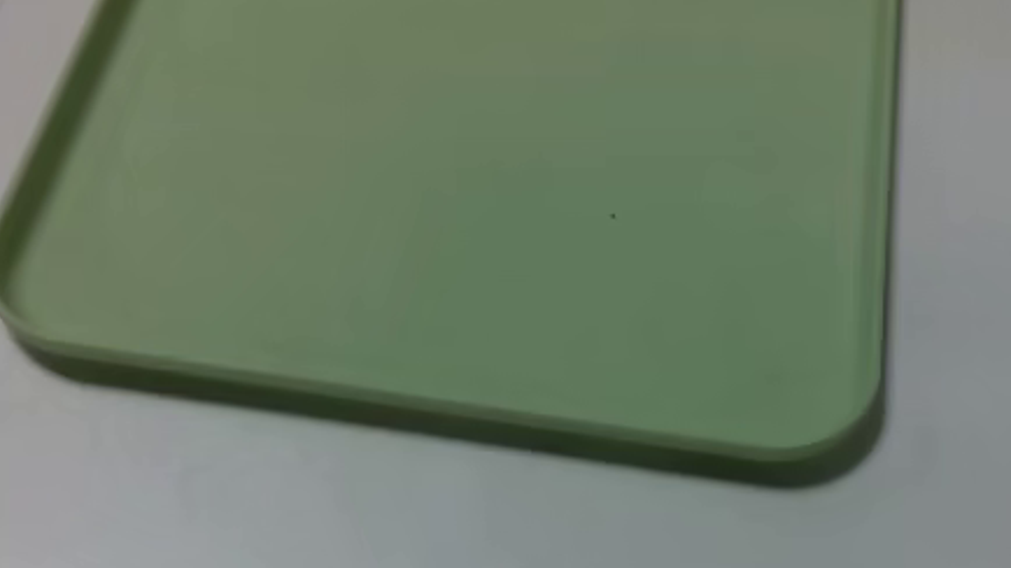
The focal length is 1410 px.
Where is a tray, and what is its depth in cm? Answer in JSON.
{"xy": [467, 150], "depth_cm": 44.5}
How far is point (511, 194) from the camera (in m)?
0.436
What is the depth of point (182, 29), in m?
0.462
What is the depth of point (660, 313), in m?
0.417
